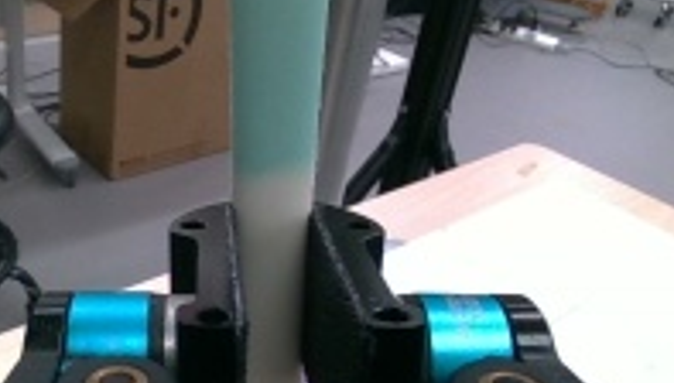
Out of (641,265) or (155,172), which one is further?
(155,172)

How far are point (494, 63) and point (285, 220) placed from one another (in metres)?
3.27

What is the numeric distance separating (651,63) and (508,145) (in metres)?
1.36

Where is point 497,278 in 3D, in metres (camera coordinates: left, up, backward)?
(-0.129, -0.073, -0.648)

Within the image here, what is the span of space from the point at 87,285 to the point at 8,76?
2.590ft

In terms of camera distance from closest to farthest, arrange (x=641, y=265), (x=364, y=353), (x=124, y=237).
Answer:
1. (x=364, y=353)
2. (x=641, y=265)
3. (x=124, y=237)

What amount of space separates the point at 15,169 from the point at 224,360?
1898 mm

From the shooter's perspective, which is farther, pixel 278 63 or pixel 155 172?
pixel 155 172

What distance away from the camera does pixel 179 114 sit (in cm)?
189.6

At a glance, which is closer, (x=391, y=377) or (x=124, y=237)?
(x=391, y=377)

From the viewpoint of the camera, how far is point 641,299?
66.5 cm

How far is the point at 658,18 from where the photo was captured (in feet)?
13.64

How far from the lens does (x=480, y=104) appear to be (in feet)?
9.23

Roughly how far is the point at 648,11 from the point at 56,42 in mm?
3147

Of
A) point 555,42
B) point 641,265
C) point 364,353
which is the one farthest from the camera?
point 555,42

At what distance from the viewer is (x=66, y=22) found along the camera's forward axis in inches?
69.45

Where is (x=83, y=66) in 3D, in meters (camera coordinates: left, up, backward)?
(0.622, 0.310, -1.760)

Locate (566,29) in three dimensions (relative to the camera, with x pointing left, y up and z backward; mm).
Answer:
(-1050, 762, -3805)

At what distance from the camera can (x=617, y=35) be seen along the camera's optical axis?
384.8 cm

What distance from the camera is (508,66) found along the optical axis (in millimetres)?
3224

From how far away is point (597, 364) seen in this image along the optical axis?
1.886 feet

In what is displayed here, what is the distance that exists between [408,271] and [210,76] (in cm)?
139.5

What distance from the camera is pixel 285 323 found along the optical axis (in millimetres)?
94
